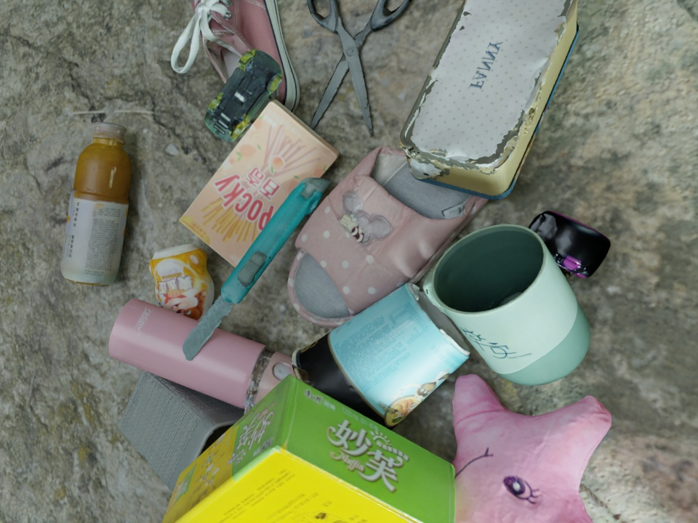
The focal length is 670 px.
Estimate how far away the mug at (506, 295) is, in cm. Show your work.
Edges: (460, 239), (575, 369)
Actual size across the line of sight: about 13.2 cm
Size in the image = sqrt((575 - 460)^2 + (369 - 239)^2) = 174 px
Distance = focal length * actual size / size in the image = 670 * 13.2 / 174 = 50.8 cm
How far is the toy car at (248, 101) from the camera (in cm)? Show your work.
Edges: (272, 57), (216, 137)
Actual size across the line of sight: about 9.3 cm
Size in the image = sqrt((272 - 216)^2 + (137 - 57)^2) = 98 px
Distance = focal length * actual size / size in the image = 670 * 9.3 / 98 = 63.6 cm
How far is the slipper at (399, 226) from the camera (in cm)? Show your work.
Edges: (436, 184), (312, 323)
Actual size across the line of sight: about 16.4 cm
Size in the image = sqrt((436 - 312)^2 + (323 - 184)^2) = 186 px
Distance = focal length * actual size / size in the image = 670 * 16.4 / 186 = 59.1 cm
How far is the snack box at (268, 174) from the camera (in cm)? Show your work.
Edges: (306, 125), (206, 244)
Actual size across the line of sight: about 15.6 cm
Size in the image = sqrt((306 - 206)^2 + (244 - 125)^2) = 155 px
Distance = focal length * actual size / size in the image = 670 * 15.6 / 155 = 67.4 cm
